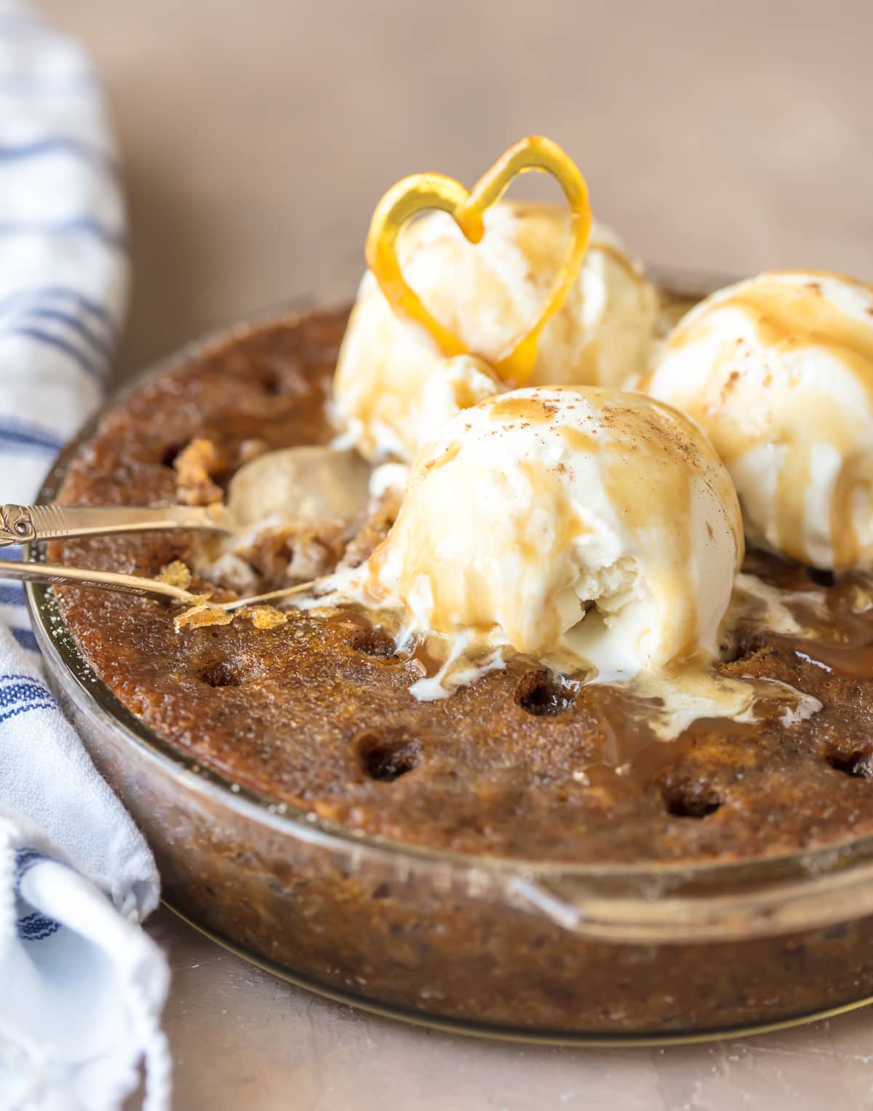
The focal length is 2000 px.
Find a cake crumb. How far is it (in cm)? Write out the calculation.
Position in the image: (196, 474)
Endpoints: (196, 439), (196, 505)
Size in the image = 505 - 439 = 66 px
Actual size ~ 1.3 cm
Distance from the camera = focal length * actual size / size in the image = 2000 * 1.3 / 66 = 39.4 cm
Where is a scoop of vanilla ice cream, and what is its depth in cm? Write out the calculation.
Position in the image: (563, 533)
Endpoints: (333, 583), (740, 523)
Size in the image = sqrt((740 - 333)**2 + (583 - 523)**2) = 411 px
Actual size ~ 7.2 cm
Distance from the camera = focal length * actual size / size in the image = 2000 * 7.2 / 411 = 35.0 cm
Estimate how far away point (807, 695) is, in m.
0.35
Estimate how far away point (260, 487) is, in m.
0.41
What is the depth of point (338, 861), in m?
0.32
